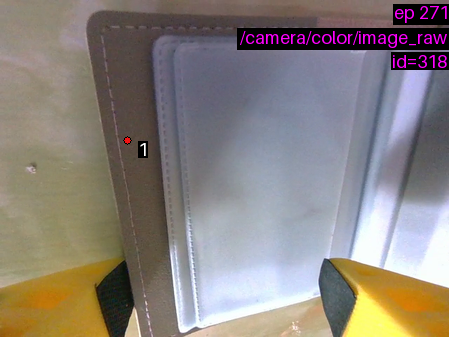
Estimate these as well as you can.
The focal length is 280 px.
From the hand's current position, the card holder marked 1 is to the left.
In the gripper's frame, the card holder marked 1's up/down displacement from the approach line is 0.045 meters up.
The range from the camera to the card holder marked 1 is 0.069 meters.
